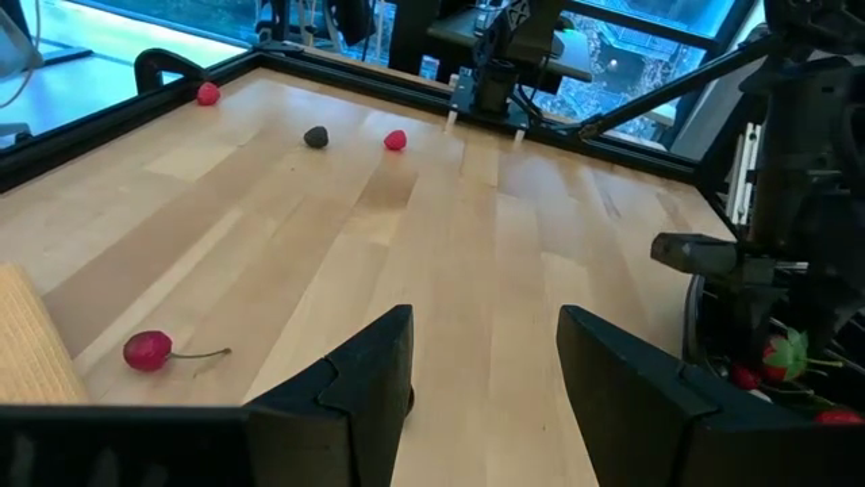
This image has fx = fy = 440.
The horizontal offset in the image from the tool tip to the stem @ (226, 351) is 138mm left.
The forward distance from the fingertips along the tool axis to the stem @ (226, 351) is 129mm.
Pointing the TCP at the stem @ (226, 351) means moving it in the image down.
